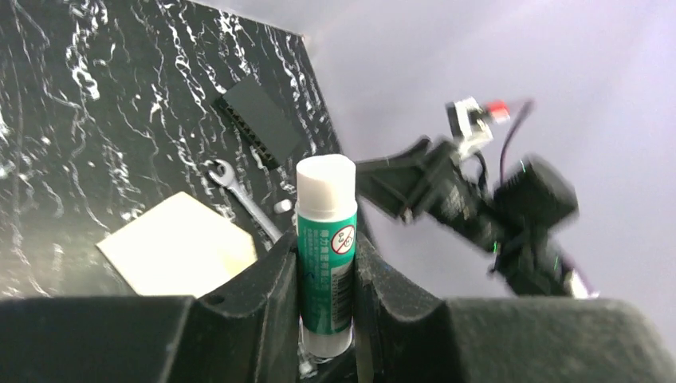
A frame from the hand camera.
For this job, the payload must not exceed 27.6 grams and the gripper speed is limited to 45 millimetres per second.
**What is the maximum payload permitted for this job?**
The maximum permitted payload is 27.6 grams.

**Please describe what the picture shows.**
The picture shows a gripper and a green and white tube resembling a glue stick in front of a black marbled surface with a wrench, a pale yellow square and a dark rectangular object, while a blurred robotic arm appears to the right.

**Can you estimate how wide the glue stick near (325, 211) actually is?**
1.7 cm

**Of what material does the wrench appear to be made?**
The wrench appears to be made of metal.

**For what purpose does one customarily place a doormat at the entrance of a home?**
A doormat allows people to wipe dirt and moisture from their shoes before entering.

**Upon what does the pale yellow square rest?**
The pale yellow square rests on the black surface with white marbling.

